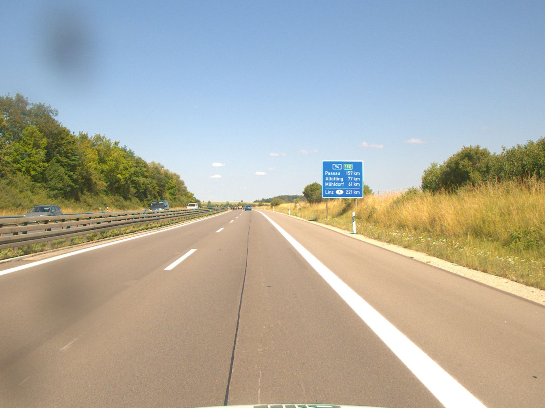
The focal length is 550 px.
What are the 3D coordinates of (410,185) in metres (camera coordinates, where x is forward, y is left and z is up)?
(33.61, -8.40, 1.05)

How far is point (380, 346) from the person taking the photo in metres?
5.89

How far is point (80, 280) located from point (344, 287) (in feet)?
17.4

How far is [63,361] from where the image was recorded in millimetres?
5323

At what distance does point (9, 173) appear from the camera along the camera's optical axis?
66.3 meters

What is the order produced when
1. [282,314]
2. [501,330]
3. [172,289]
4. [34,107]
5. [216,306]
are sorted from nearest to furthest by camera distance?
[501,330] → [282,314] → [216,306] → [172,289] → [34,107]

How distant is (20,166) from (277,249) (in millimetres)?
59139

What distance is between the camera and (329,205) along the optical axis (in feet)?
198

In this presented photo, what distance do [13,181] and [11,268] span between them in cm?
5494

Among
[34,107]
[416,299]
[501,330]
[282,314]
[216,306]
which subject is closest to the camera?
[501,330]

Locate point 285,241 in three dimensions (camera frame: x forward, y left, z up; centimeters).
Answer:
(2174, -53, -140)

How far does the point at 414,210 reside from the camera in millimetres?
27823

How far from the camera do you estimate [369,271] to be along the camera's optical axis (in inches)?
484

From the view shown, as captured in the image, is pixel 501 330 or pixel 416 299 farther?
pixel 416 299

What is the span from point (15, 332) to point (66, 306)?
1.64 meters

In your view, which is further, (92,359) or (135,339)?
(135,339)

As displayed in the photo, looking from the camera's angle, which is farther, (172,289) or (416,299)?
(172,289)

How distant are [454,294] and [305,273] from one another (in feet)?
11.8

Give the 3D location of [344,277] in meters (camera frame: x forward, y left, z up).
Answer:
(11.25, -1.46, -1.44)

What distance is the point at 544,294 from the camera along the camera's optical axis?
9.40 metres

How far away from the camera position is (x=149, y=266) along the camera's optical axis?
44.3 feet

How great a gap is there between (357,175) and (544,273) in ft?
117

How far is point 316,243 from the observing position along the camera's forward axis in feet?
66.7
